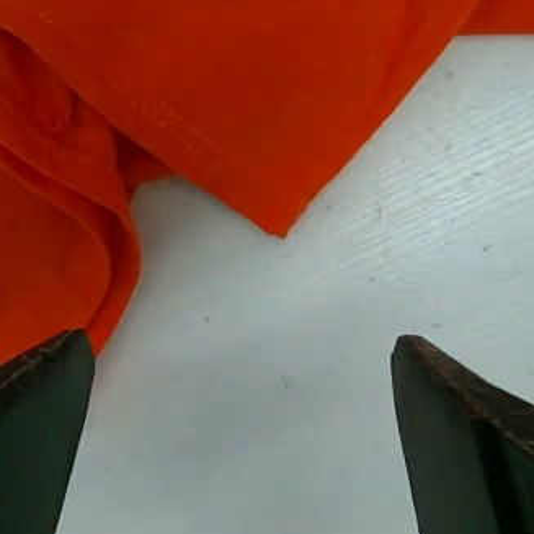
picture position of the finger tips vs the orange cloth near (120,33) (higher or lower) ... lower
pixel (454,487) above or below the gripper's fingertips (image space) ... below
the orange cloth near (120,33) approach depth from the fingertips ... 0.108 metres
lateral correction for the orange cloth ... left
